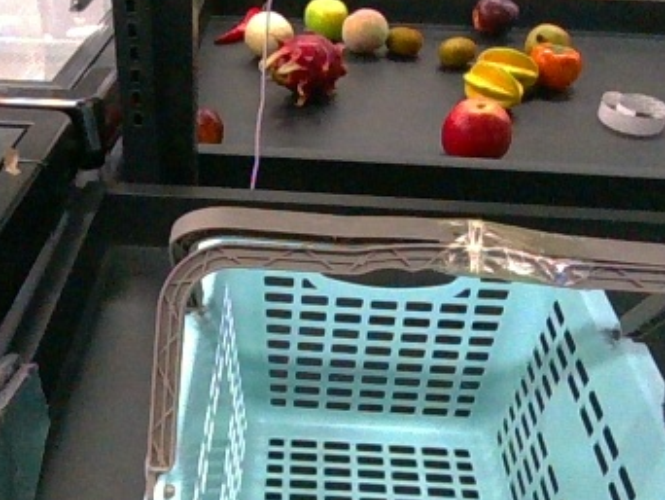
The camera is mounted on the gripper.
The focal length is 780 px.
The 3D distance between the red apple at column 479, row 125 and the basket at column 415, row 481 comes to 0.589 meters.
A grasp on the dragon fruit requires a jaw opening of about 0.107 meters.
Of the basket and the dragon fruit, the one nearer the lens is the basket.
